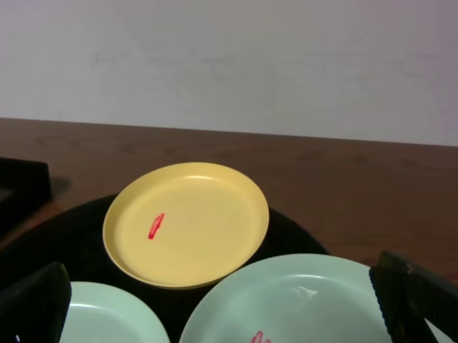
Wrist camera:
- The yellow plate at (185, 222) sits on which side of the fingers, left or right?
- It's left for the yellow plate at (185, 222).
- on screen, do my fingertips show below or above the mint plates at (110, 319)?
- The fingertips appear above the mint plates at (110, 319) in the image.
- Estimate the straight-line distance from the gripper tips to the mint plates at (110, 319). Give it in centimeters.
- Around 21.2 cm to the mint plates at (110, 319).
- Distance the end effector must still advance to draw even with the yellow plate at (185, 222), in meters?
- Something like 0.231 m.
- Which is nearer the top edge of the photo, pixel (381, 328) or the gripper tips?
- The gripper tips are nearer the top of the photo than pixel (381, 328).
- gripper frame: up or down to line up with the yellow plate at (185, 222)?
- Shift down.
